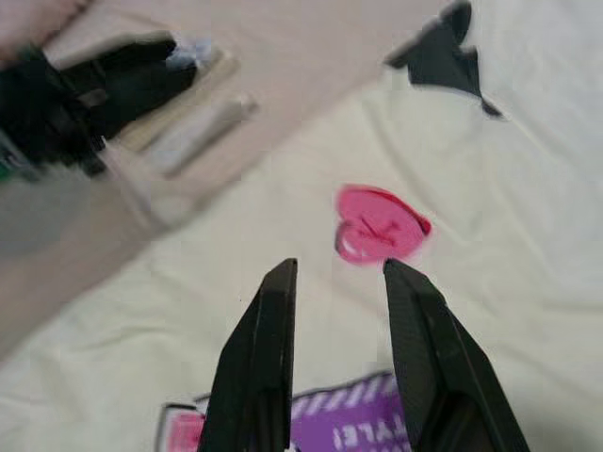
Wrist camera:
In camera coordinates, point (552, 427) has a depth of 18.4 cm.
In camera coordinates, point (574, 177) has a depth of 26.2 cm.
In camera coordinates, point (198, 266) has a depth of 33.2 cm.
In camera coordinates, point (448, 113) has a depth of 32.5 cm.
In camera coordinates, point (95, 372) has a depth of 31.8 cm.
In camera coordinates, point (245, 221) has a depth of 33.7 cm.
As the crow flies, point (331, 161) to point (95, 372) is 26.8 cm.
